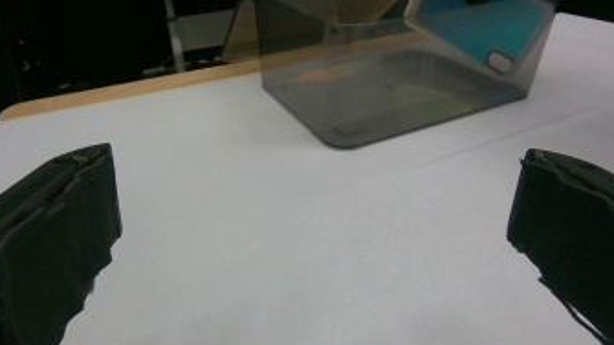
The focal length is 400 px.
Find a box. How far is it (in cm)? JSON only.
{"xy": [372, 77], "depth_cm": 29.0}
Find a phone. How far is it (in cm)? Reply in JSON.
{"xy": [493, 30], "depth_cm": 31.6}
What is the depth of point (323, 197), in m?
0.269
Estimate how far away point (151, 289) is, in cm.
21.1
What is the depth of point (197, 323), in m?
0.193
